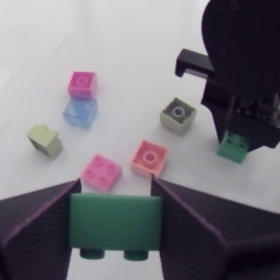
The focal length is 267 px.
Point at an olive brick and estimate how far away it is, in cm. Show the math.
Pixel: (45, 138)
Edges: (29, 129), (61, 150)
Span in the image = √((61 − 29)² + (150 − 129)²) = 38 px
Real span ≈ 4.3 cm
Distance = focal length × real span / span in the image = 267 × 4.3 / 38 = 30.2 cm
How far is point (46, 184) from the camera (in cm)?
28.4
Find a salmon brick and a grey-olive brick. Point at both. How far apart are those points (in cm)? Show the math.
Salmon brick: at (149, 157), depth ≈ 27.7 cm
Grey-olive brick: at (179, 114), depth ≈ 31.1 cm
Gap in the image plane ≈ 6.1 cm
Depth gap = 31.1 − 27.7 = 3.4 cm
Total distance = √(gap in the image plane² + depth gap²) = √(6.1² + 3.4²) = 7.0 cm
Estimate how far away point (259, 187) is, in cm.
25.6
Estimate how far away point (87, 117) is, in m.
0.309
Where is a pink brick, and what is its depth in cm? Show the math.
Pixel: (100, 172)
Edges: (88, 165), (115, 184)
Span in the image = √((115 − 88)² + (184 − 165)²) = 33 px
Real span ≈ 3.4 cm
Distance = focal length × real span / span in the image = 267 × 3.4 / 33 = 27.5 cm
